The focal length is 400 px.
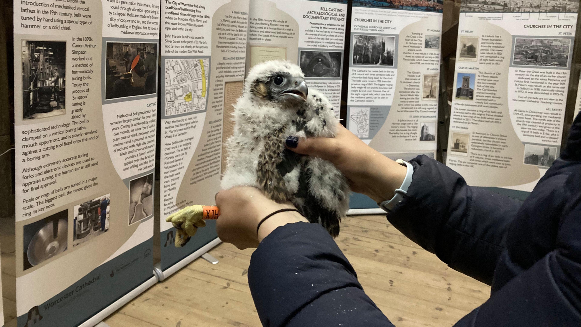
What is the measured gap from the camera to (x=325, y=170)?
132cm

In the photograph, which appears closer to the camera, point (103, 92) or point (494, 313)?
point (494, 313)

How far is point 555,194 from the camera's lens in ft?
2.29

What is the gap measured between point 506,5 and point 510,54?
41 cm

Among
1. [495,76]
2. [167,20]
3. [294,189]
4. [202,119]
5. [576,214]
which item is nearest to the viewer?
[576,214]

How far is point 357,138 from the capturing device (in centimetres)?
145

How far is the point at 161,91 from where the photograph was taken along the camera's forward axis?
2326 millimetres

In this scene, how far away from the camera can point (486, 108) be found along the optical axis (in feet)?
11.8

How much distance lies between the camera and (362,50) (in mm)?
3523

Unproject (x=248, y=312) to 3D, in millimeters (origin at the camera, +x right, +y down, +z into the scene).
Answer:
(-253, 892, 2375)

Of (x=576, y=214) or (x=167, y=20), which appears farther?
(x=167, y=20)

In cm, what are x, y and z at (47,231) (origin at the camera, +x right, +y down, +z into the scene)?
(-109, 31, 177)

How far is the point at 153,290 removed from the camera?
101 inches

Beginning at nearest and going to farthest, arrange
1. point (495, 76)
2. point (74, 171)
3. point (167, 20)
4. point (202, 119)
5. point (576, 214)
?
1. point (576, 214)
2. point (74, 171)
3. point (167, 20)
4. point (202, 119)
5. point (495, 76)

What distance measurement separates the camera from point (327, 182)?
131cm

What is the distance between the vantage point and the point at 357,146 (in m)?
1.37

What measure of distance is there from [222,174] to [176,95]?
2.38 ft

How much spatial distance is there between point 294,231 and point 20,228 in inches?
53.3

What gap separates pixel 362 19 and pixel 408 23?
427mm

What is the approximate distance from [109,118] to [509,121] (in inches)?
129

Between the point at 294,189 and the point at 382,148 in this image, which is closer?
the point at 294,189

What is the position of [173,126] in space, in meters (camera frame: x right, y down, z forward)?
(-0.72, -0.23, 2.44)

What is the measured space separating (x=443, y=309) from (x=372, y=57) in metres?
2.16
